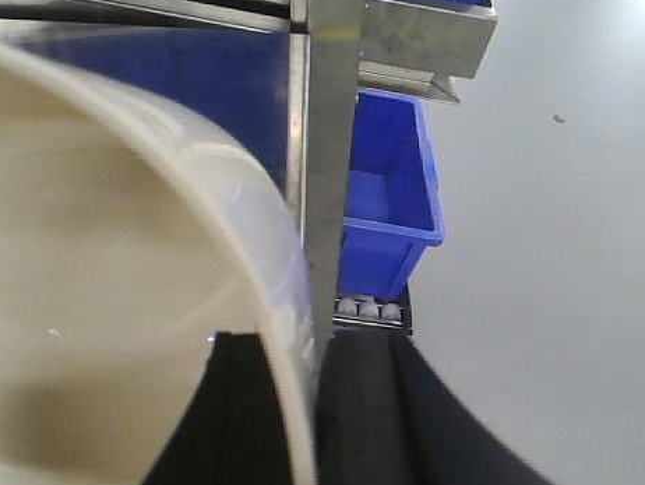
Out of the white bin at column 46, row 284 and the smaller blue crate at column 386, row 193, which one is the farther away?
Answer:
the smaller blue crate
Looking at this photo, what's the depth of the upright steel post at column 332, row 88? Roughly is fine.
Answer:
approximately 637 mm
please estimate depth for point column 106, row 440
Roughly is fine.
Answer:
approximately 162 mm
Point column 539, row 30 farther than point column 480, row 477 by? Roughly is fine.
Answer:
approximately 1884 mm
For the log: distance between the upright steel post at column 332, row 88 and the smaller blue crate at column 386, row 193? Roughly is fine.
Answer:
approximately 867 mm
